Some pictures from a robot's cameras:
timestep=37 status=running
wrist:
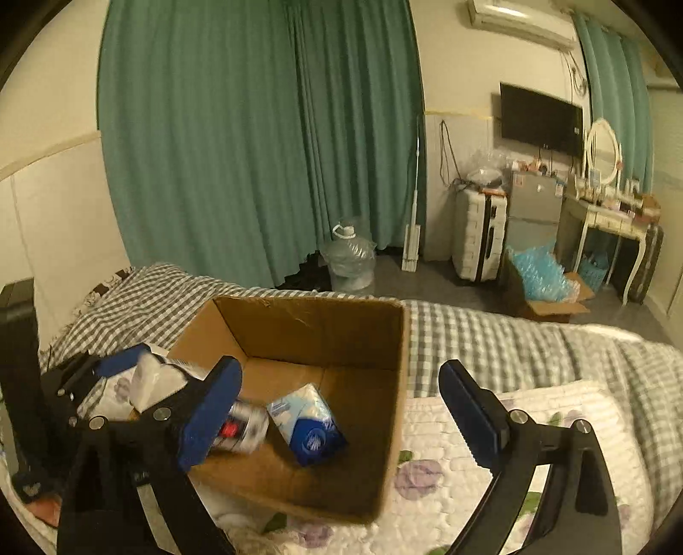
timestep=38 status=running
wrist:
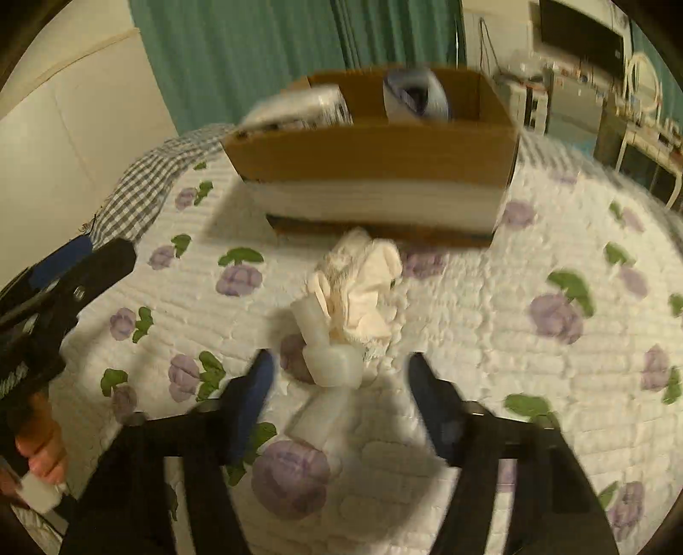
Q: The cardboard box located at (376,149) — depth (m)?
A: 0.15
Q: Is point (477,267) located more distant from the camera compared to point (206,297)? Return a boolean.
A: false
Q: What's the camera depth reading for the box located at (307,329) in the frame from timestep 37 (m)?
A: 0.28
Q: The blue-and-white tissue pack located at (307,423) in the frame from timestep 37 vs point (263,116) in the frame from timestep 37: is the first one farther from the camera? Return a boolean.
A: false
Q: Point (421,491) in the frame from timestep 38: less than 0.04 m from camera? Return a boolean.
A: false
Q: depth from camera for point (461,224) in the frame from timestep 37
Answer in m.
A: 1.55
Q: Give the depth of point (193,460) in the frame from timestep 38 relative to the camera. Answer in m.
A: 0.05
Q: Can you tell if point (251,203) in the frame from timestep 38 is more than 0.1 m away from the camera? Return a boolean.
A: true
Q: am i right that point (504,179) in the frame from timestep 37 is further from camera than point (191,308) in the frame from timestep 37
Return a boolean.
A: true
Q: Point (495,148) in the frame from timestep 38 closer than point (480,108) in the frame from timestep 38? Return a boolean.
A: true
